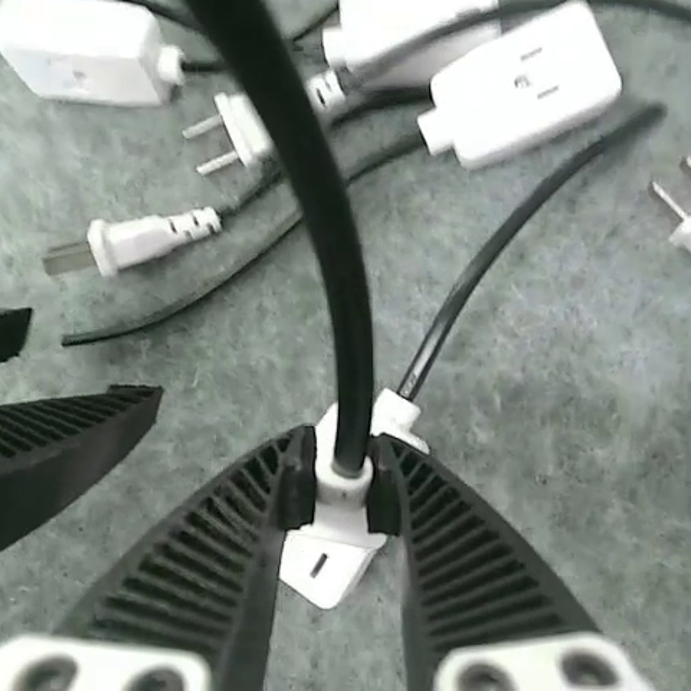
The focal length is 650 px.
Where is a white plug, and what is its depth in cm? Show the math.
Pixel: (92, 51)
Endpoints: (0, 52), (180, 52)
Size in pixels = 180 - 0 = 180 px
Physical size ≈ 5.6 cm
Depth = focal length · physical size / size in pixels = 650 · 5.6 / 180 = 20.2 cm
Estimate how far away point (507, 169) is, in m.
0.210
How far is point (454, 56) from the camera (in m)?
0.203
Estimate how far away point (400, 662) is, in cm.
17.8
